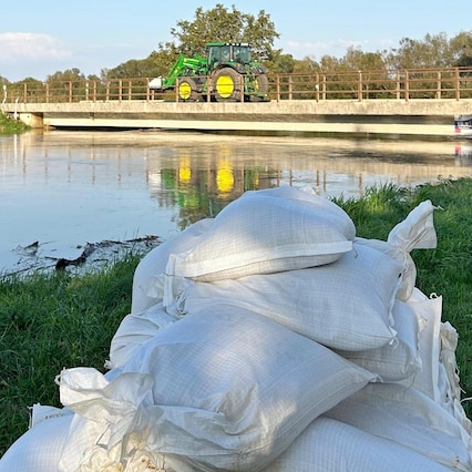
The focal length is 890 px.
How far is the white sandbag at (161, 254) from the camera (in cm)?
297.1
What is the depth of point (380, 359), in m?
2.074
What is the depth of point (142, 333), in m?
2.475
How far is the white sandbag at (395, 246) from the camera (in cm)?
275.8
